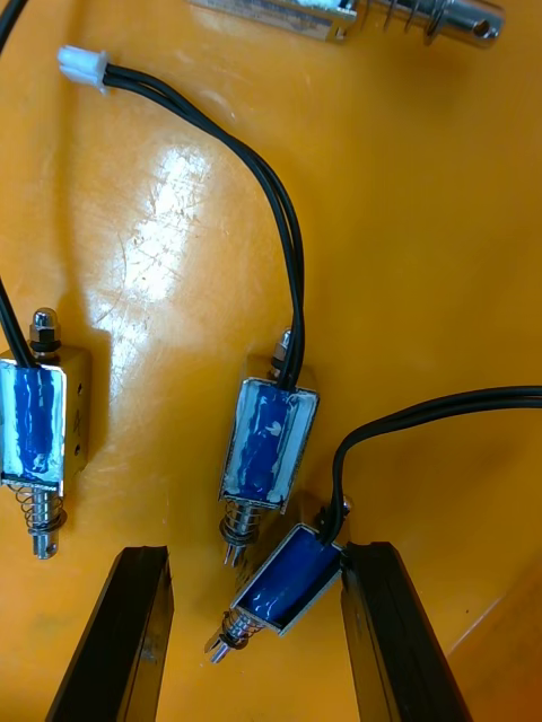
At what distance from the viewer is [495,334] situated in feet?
0.30

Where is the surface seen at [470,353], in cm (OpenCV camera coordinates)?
(4.4, 0.1, 9.4)

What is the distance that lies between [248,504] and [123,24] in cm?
9.8

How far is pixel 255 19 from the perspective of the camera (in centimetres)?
7.8

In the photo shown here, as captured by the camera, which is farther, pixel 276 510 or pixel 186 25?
pixel 276 510

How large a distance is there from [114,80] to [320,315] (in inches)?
2.33

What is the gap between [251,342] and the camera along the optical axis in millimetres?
98

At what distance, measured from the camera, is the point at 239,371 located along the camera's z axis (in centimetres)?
10.0

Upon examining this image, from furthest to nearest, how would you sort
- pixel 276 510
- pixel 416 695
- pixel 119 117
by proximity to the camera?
pixel 276 510 > pixel 119 117 > pixel 416 695

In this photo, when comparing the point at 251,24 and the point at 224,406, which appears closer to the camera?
the point at 251,24

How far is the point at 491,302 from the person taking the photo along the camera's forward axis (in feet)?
0.30

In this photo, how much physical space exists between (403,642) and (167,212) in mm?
90

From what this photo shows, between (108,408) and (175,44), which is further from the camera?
(108,408)

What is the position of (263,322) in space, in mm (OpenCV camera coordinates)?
(1, -6, 96)

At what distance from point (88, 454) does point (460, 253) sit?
96 mm

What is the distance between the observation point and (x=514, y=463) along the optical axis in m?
0.10

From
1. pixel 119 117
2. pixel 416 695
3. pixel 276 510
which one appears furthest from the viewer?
pixel 276 510

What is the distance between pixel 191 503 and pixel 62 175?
0.08 metres

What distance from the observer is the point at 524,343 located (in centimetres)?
9.2

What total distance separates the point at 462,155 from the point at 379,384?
0.157 feet

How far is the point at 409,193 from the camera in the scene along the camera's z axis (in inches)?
3.37

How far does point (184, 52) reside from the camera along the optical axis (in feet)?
0.27

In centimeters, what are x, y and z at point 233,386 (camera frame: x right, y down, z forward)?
(-0.6, 0.8, 10.1)
